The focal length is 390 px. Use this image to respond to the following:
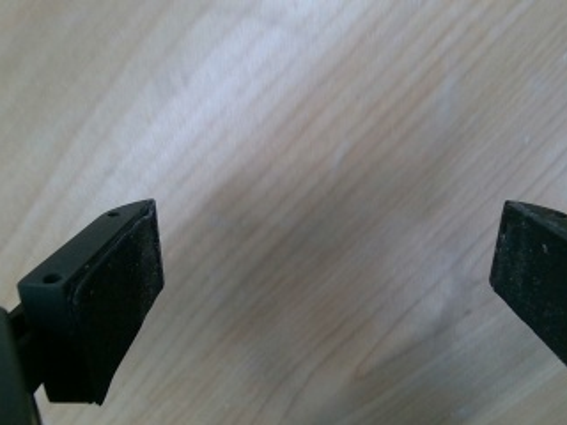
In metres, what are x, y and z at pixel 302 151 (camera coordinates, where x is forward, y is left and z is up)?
(0.116, -0.006, 0.018)

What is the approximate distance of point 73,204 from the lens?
12.3 cm

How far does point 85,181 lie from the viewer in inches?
4.77

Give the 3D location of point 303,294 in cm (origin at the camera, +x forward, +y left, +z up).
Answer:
(12.5, -0.7, -2.7)

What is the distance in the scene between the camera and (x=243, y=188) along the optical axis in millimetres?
119

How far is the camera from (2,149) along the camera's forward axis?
12.1cm

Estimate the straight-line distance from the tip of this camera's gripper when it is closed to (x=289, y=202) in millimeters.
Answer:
15

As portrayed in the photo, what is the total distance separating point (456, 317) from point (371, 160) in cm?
5.9

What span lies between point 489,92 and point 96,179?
0.121 m

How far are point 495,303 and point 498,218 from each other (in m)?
0.028

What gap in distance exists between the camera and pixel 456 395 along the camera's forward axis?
13.0 cm

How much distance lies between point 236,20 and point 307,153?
43 millimetres

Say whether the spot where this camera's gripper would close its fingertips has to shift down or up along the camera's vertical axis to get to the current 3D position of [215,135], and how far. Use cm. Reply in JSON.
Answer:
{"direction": "up", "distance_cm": 3.1}

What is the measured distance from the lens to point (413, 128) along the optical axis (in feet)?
0.369

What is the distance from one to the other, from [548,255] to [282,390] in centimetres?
9.5

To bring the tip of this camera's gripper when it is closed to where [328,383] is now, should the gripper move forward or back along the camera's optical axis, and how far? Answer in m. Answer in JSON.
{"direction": "forward", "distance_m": 0.018}

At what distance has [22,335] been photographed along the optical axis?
0.206ft

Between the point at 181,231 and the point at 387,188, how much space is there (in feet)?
0.215

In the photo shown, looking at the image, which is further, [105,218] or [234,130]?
[234,130]

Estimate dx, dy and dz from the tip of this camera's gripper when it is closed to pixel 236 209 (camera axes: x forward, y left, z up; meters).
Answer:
(0.007, 0.025, 0.008)

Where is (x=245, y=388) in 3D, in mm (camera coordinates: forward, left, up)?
(134, 13, -62)

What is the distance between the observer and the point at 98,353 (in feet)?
0.223

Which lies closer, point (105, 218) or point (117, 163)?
point (105, 218)

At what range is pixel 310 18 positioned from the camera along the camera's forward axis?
0.108 m
